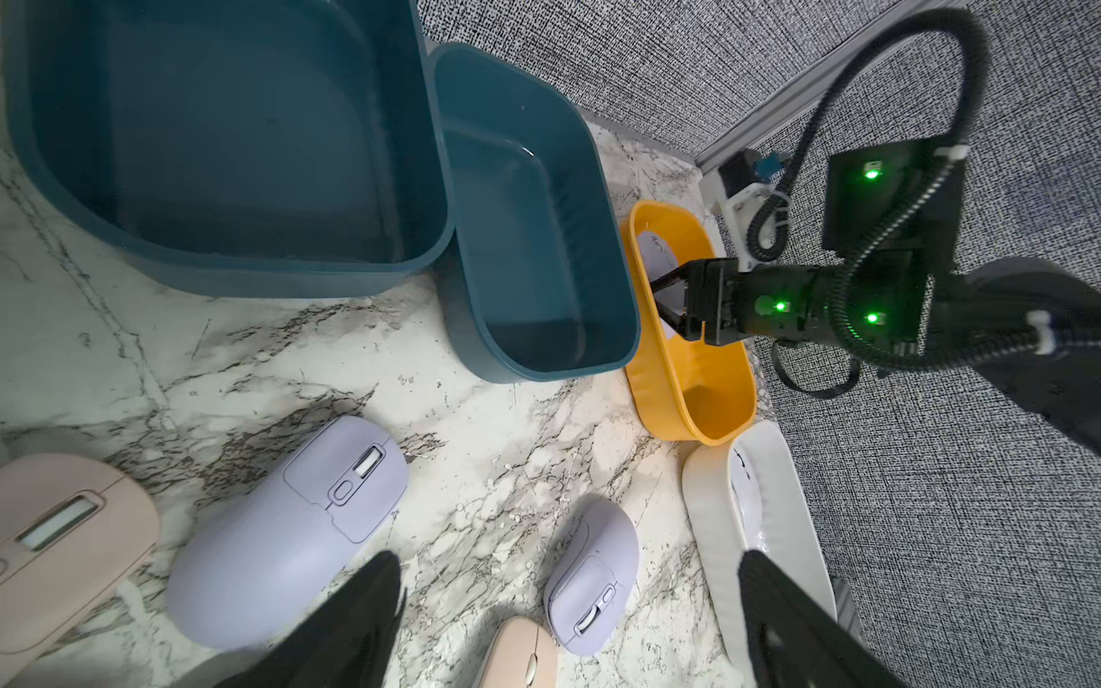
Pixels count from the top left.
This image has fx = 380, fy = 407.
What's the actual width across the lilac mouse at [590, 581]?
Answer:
5.6 centimeters
